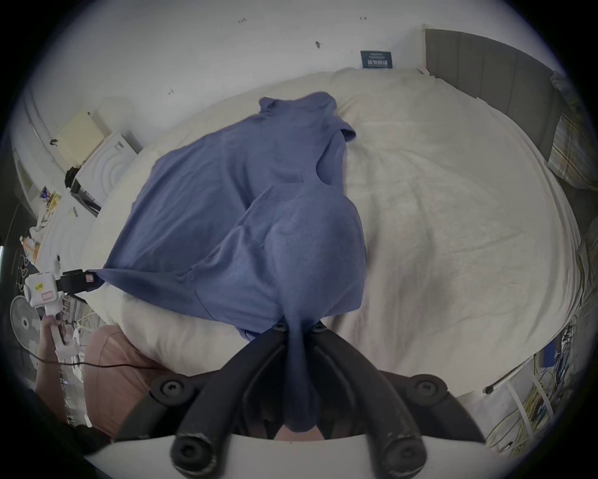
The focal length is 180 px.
the depth at the spot at pixel (244, 195)? No need to be exact.
Approx. 0.23 m.
Can you tell me which is farther away, the spot at pixel (343, 130) or the spot at pixel (436, 239)?
The spot at pixel (343, 130).
Does the spot at pixel (350, 93) appear closer to the camera than the spot at pixel (417, 211) in this picture? Return a boolean.
False
